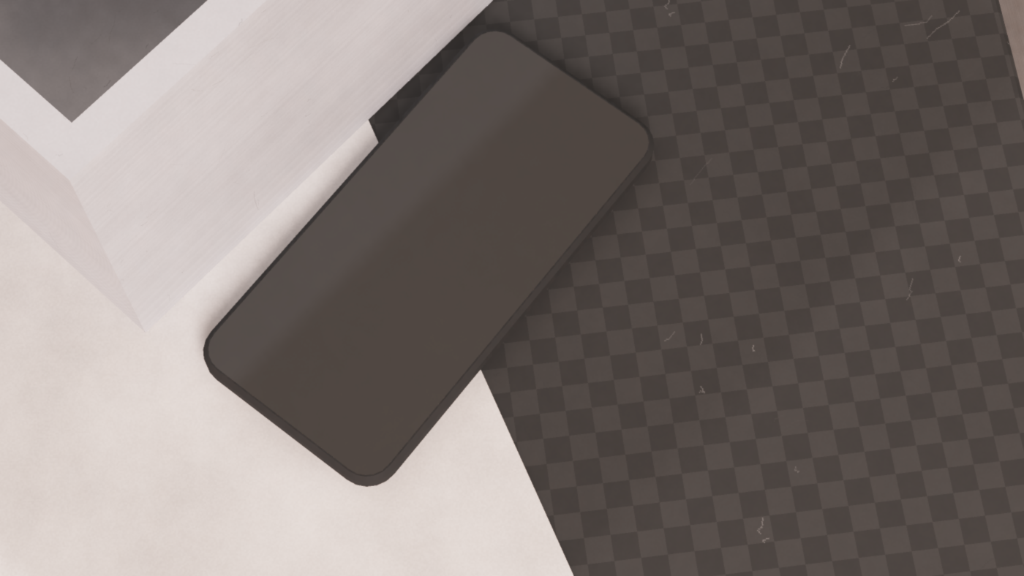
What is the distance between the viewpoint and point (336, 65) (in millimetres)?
606

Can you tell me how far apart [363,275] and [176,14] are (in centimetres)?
12.2

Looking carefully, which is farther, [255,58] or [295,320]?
[295,320]

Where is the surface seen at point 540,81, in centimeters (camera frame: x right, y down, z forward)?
(1.0, -7.1, 65.4)

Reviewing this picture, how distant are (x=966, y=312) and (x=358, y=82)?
0.216 metres

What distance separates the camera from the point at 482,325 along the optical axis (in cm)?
62.1

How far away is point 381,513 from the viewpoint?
0.606 m

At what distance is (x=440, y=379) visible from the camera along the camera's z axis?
2.016ft

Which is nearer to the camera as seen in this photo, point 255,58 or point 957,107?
point 255,58

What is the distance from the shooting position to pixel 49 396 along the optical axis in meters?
0.620

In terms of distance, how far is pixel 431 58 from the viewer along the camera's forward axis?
2.186ft

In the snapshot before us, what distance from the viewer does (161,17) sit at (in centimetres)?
66.9

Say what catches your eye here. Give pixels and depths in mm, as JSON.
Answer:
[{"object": "phone", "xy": [428, 256], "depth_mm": 630}]

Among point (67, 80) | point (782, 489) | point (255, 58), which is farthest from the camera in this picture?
point (67, 80)

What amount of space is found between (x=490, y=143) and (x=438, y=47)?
0.044 meters

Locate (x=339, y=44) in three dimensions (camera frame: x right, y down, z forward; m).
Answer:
(-0.054, -0.076, 0.597)

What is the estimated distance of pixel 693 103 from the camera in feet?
2.171
